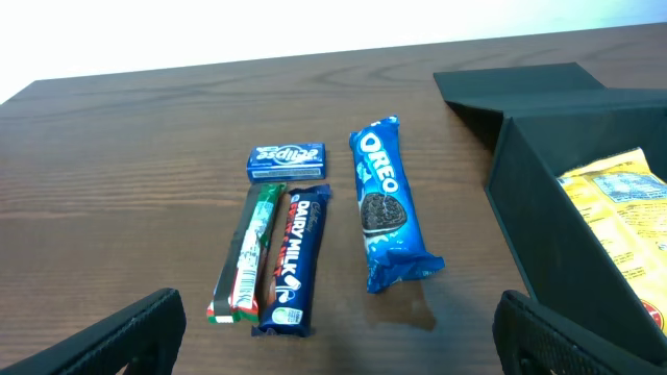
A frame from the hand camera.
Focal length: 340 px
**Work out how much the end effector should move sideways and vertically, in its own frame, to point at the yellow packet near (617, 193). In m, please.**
In the gripper's own frame, pointing the fingers straight at the yellow packet near (617, 193) calls for a shift of 0.204 meters right and 0.038 meters down.

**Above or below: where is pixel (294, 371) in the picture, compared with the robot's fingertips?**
In the picture, pixel (294, 371) is below the robot's fingertips.

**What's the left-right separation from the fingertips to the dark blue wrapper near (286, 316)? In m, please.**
The arm's lateral step to align the jaws with the dark blue wrapper near (286, 316) is 0.033 meters left.

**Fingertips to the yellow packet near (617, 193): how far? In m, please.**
The gap between the jaw tips and the yellow packet near (617, 193) is about 0.253 meters.

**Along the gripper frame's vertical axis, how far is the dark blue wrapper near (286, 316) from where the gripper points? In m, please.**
In gripper coordinates, the vertical correction needed to align with the dark blue wrapper near (286, 316) is 0.103 meters down.

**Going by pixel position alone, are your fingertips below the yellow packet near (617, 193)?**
Yes.

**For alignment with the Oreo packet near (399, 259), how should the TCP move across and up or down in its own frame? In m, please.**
The in-plane displacement from the gripper axis to the Oreo packet near (399, 259) amounts to 0.043 meters right and 0.072 meters down.

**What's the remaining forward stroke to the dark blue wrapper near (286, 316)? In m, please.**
The dark blue wrapper near (286, 316) lies ahead of the gripper tips, along the gripper axis, by 0.093 meters.

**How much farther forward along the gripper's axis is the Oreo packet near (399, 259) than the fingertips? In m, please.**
The Oreo packet near (399, 259) lies ahead of the gripper tips, along the gripper axis, by 0.114 meters.

